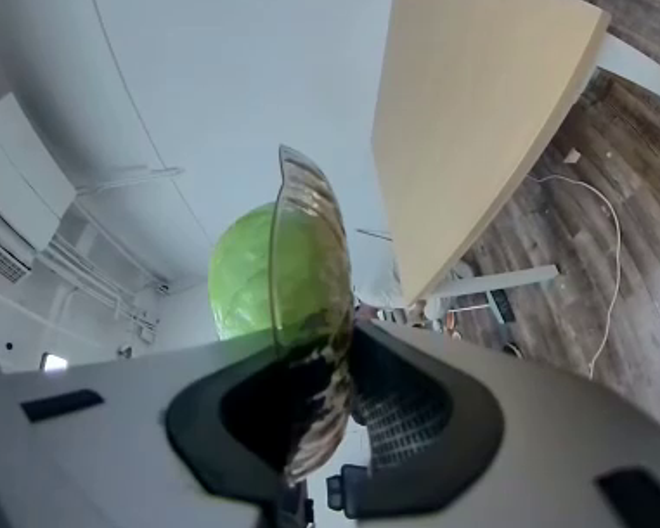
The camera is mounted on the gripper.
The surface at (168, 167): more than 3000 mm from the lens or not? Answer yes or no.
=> No.
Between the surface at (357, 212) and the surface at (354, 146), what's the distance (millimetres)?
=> 702 mm or so.
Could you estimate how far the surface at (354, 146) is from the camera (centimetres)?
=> About 144.1 cm from the camera.
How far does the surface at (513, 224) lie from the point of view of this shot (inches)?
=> Looks like 49.6 in.
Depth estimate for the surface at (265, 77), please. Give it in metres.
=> About 1.000 m from the camera.
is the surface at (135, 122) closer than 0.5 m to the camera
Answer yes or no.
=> No.
